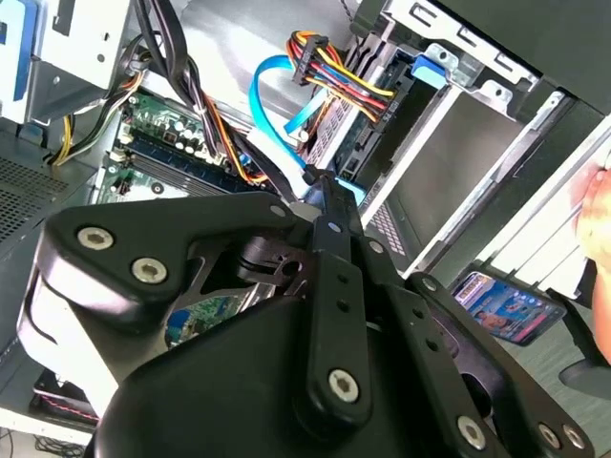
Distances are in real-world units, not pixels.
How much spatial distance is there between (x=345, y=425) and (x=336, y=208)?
8.8cm

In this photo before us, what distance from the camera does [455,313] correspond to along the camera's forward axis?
111mm

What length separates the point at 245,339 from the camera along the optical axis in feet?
0.242

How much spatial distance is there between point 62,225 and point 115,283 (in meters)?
0.017

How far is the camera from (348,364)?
2.73 inches

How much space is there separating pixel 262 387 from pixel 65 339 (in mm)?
41

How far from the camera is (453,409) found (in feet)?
0.227

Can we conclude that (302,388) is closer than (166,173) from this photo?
Yes

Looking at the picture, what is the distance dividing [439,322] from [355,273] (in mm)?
34

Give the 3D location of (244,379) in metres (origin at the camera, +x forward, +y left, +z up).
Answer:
(0.066, 0.010, -0.027)

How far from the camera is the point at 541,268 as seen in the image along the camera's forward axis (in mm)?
449

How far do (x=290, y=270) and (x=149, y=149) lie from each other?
0.263 m

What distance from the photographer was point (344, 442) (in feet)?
0.208

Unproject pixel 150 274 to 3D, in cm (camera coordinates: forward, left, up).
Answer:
(7.1, 2.9, -0.9)

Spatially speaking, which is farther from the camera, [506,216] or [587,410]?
[587,410]

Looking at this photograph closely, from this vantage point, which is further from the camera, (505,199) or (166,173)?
(166,173)

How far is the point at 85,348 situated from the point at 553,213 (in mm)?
464

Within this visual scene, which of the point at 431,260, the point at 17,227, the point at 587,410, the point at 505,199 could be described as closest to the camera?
the point at 505,199

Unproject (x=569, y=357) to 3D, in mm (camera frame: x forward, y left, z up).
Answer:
(1799, -1276, -629)

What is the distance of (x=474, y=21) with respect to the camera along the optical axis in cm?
15.9

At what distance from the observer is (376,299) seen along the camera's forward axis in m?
0.102

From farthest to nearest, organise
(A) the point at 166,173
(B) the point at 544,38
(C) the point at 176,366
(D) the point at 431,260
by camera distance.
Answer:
(A) the point at 166,173 > (D) the point at 431,260 > (B) the point at 544,38 > (C) the point at 176,366

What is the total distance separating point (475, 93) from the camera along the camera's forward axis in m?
0.196
